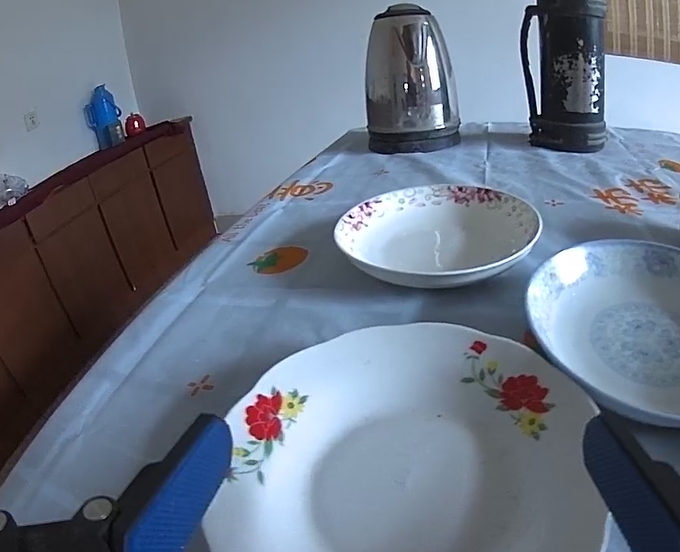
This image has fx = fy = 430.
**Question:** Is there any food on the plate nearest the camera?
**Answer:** No, it's empty.

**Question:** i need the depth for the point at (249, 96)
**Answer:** 2146mm

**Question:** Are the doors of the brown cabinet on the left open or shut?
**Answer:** Shut

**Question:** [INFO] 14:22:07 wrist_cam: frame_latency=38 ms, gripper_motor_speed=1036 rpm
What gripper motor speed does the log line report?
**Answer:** The log line reports a gripper motor speed of 1036 rpm.

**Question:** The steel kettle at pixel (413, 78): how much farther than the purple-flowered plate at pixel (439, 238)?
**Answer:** 230mm

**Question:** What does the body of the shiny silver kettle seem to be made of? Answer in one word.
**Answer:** Metal

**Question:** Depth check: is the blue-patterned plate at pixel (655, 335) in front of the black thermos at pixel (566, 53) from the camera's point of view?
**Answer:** Yes

